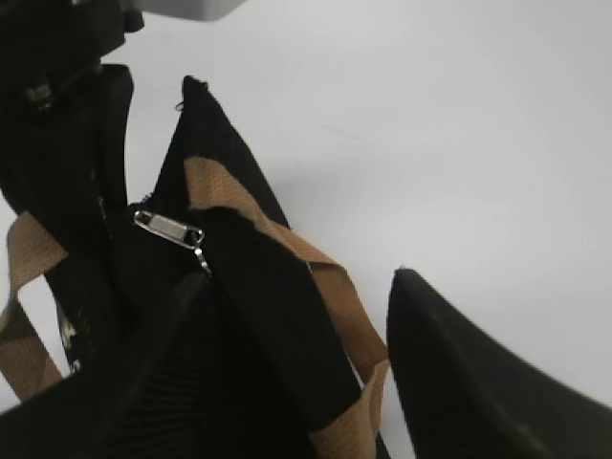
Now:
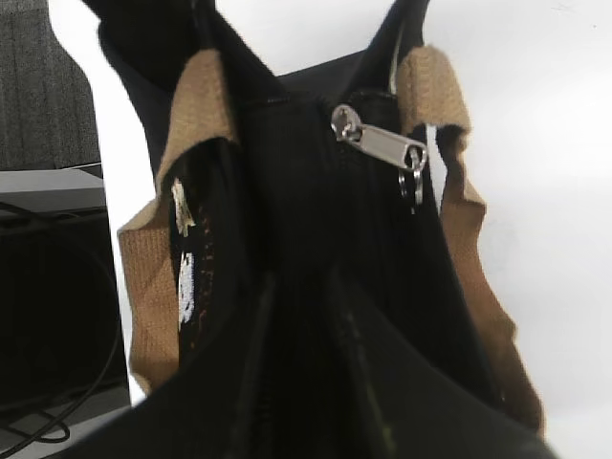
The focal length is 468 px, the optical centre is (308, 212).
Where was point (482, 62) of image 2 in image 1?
[329, 181]
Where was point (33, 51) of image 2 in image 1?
out of view
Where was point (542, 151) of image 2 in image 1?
[382, 250]
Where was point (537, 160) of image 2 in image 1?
[379, 257]
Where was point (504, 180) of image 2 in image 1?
[355, 276]
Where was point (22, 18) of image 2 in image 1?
out of view
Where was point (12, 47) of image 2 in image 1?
out of view
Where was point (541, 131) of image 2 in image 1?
[380, 234]
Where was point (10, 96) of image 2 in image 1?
out of view
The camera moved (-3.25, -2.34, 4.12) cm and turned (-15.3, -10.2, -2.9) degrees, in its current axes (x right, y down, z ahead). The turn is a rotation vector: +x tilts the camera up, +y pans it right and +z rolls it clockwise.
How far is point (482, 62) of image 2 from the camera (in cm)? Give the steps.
Match in image 1: (329, 181)
Lens distortion: small
Without the rotation = (329, 181) rotated by (15.3, 10.2, 2.9) degrees = (423, 51)
Disparity in x = 423 - 482 = -59 px
Pixels from centre = 423 - 308 = 115 px
Depth = (focal length * move right - pixels from centre * move ahead) / disparity = (468 * (-3.25) - 115 * 4.12) / (-59) = (-1521 - 473.8) / (-59) = -1994.8 / (-59) = 33.8 cm
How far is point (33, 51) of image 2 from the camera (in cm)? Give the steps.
Match in image 1: out of view, so can't triangulate
Estimated depth: about 133.4 cm
